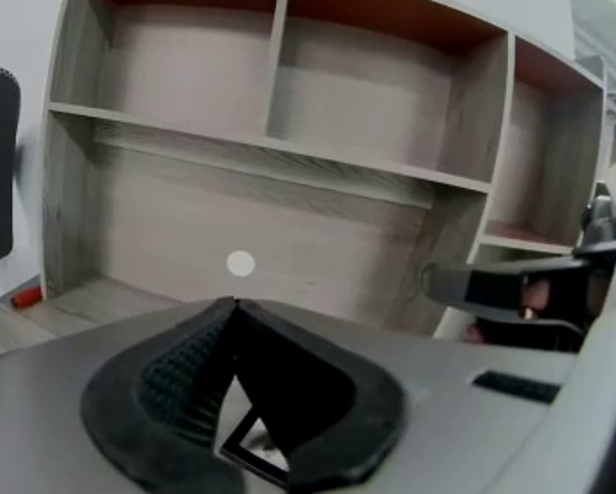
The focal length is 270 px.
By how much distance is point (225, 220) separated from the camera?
438mm

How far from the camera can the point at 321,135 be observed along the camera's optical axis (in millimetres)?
404

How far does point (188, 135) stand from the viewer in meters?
0.357

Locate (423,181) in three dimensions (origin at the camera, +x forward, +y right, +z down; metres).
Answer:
(0.435, 0.193, -0.098)

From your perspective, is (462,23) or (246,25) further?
(246,25)

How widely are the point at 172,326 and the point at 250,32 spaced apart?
0.433m

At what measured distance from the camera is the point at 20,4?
7.55 inches

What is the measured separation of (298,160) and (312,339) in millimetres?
347

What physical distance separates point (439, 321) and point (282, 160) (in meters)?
0.334

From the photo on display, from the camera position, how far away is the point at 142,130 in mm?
343

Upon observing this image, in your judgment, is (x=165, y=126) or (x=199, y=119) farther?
(x=199, y=119)

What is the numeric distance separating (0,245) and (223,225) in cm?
48.4

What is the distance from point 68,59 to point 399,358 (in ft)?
1.550

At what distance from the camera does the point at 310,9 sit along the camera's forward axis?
11.67 inches

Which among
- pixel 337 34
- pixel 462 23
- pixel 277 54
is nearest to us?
pixel 277 54

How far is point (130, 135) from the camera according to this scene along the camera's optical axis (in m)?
0.346

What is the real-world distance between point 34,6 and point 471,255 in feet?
3.044

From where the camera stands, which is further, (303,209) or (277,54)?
(303,209)

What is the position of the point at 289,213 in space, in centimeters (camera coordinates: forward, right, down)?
(44.6, -3.0, -5.5)

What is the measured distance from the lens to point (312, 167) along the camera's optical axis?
15.92 inches

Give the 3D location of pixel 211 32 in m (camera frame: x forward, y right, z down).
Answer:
(0.312, -0.138, -0.336)

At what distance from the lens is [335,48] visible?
1.156 feet

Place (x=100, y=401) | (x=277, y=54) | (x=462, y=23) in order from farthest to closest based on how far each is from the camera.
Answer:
(x=462, y=23) → (x=277, y=54) → (x=100, y=401)
